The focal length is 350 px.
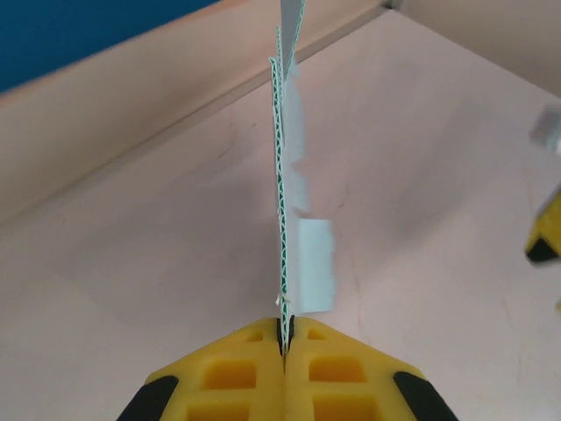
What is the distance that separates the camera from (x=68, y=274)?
0.36 meters

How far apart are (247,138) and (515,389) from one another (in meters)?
0.42

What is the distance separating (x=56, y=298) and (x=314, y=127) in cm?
38.0

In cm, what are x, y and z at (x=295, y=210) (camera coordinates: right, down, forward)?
(1.8, 0.0, 42.4)

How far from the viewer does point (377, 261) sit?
396mm

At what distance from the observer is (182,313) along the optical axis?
349 mm

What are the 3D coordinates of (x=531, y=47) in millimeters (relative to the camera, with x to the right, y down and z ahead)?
(454, -294, 619)

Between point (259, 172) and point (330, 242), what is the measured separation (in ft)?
0.43

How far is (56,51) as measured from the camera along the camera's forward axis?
32.7 centimetres

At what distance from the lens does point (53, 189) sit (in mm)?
411

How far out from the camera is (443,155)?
19.30 inches

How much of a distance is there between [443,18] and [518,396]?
2.234ft

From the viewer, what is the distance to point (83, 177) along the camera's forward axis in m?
0.43

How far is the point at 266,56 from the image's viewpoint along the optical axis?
21.99 inches

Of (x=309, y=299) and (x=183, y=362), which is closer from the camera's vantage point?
(x=183, y=362)

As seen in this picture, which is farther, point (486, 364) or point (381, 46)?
point (381, 46)

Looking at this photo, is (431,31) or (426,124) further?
(431,31)
